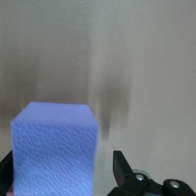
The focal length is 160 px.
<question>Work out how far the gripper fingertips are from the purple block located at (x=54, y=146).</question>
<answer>Around 6.3 cm.</answer>
